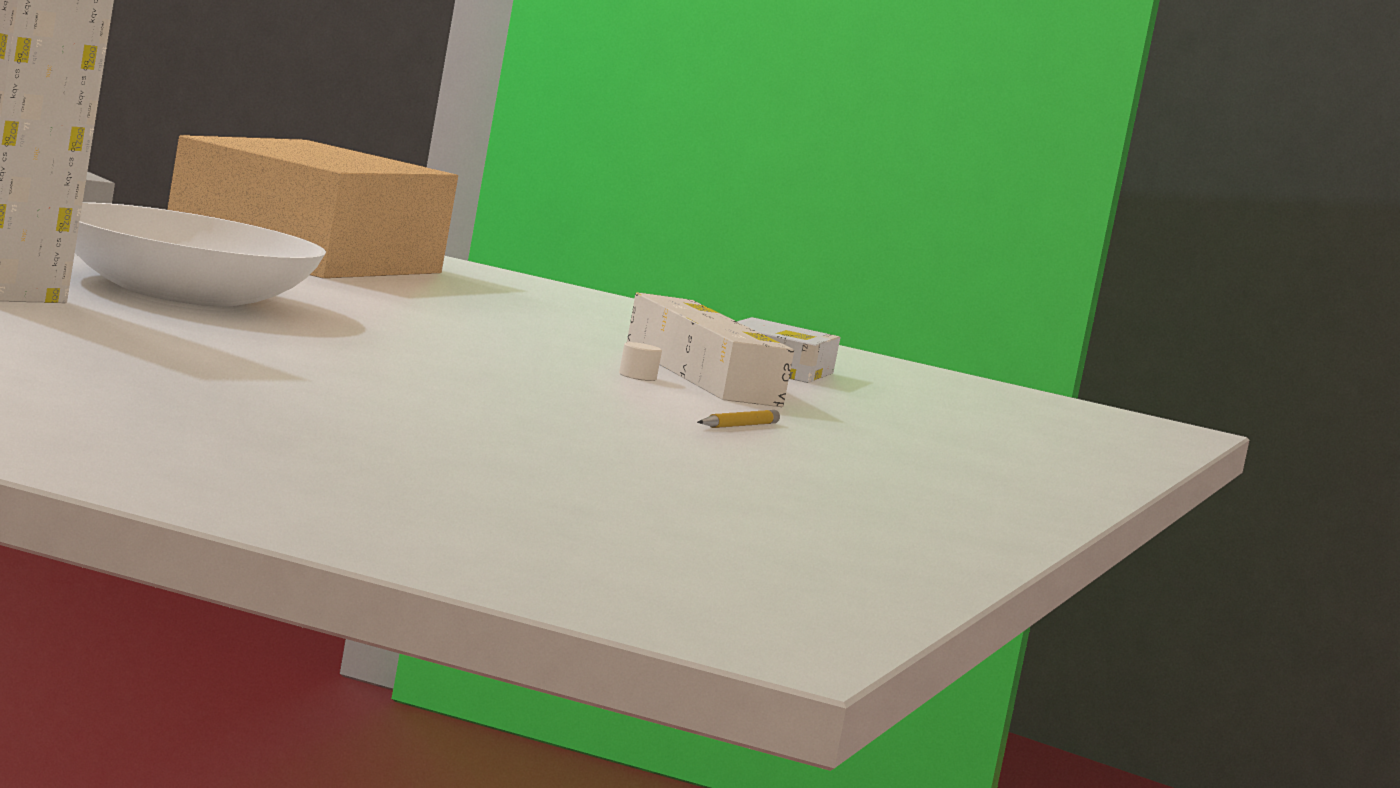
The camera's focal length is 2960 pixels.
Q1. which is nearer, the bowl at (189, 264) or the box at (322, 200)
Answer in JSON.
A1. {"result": "bowl"}

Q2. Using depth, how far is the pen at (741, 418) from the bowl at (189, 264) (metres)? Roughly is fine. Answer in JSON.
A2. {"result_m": 0.4}

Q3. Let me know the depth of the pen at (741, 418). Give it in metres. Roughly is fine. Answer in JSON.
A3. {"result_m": 1.9}

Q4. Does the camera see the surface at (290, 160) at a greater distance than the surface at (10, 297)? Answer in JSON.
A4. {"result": true}

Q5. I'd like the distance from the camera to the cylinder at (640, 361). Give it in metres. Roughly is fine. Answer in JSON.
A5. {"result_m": 2.0}

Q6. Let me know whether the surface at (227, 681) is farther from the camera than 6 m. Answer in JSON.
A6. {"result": false}

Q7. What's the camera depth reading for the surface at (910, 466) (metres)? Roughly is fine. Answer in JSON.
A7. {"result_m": 1.9}

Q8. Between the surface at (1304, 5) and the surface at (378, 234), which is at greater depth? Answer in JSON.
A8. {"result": "surface at (1304, 5)"}

